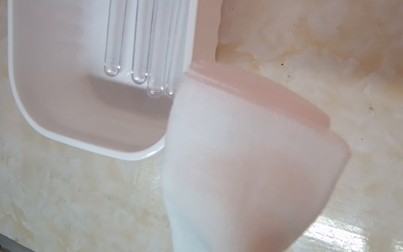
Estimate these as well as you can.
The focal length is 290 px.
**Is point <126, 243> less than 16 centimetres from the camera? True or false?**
false

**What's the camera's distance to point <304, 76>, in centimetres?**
About 21 centimetres.

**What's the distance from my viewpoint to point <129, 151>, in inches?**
Point <129, 151> sits about 8 inches away.

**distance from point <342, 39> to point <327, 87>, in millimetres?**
About 32 millimetres apart.

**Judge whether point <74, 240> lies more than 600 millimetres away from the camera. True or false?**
false

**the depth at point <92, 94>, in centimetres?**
About 30 centimetres.

